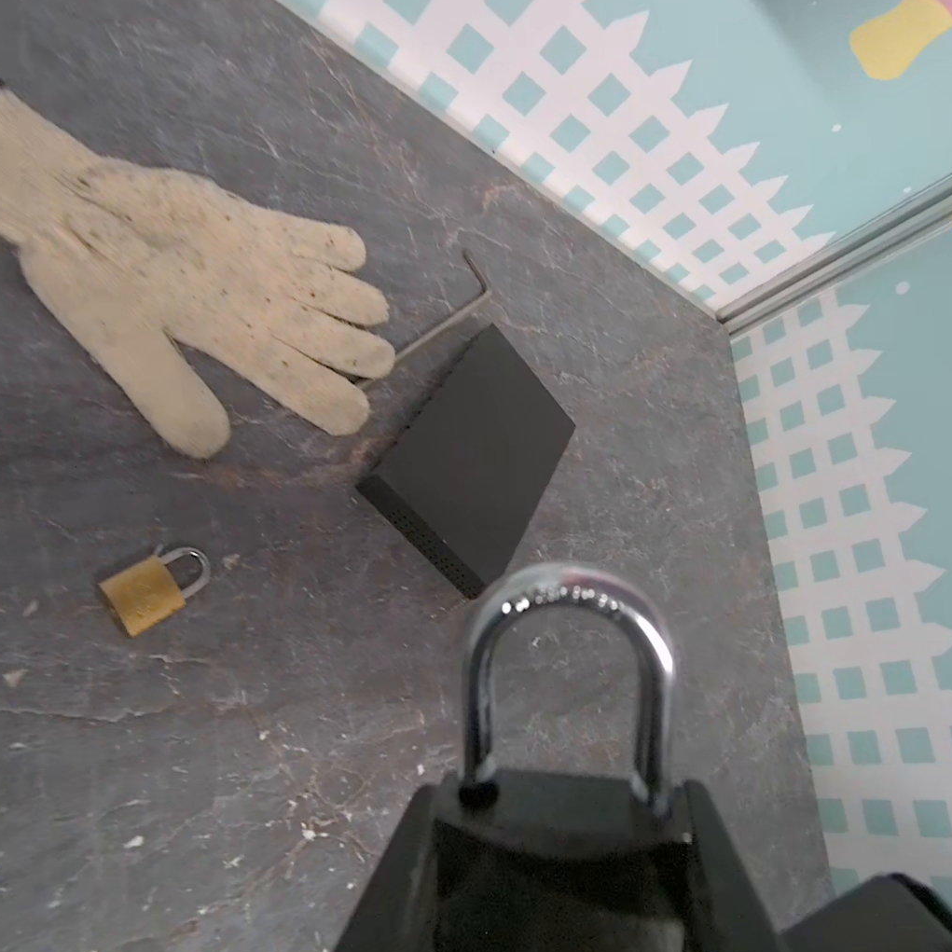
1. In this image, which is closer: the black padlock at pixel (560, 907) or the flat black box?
The black padlock
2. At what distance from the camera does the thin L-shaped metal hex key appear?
Around 17.8 inches
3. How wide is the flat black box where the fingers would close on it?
Around 3.9 inches
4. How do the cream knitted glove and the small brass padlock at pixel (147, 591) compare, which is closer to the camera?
The small brass padlock
